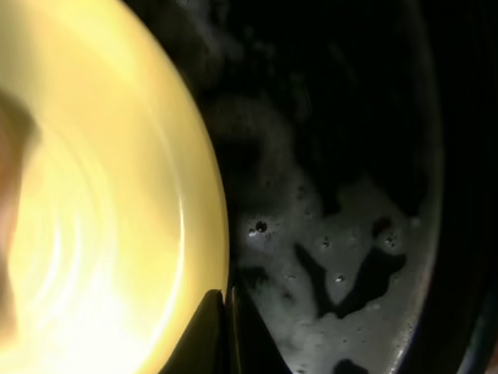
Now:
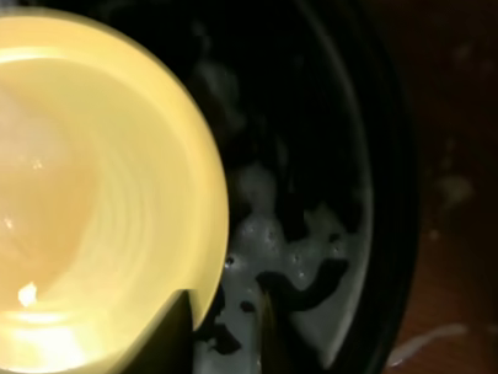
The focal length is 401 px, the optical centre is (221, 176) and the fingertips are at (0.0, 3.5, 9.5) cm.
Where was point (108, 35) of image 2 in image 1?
out of view
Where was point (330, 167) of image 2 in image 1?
[380, 121]
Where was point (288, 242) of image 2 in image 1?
[323, 217]
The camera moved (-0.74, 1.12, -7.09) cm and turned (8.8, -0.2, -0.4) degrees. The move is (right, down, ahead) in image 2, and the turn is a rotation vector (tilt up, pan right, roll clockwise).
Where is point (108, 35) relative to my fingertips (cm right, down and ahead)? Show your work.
In image 1: out of view, so can't triangulate
Estimated depth ≈ 18.9 cm
Right of the camera = (x − centre x) × depth ÷ focal length = (108 − 221) × 18.9 ÷ 401 = -5.3 cm
Down from the camera = (y − centre y) × depth ÷ focal length = (35 − 176) × 18.9 ÷ 401 = -6.6 cm
Offset = (right, down, depth) − fingertips = (-5.3, -6.6, 18.9) − (0.0, 3.5, 9.5) = (-5.3, -10.1, 9.4) cm
Between the fingers? no
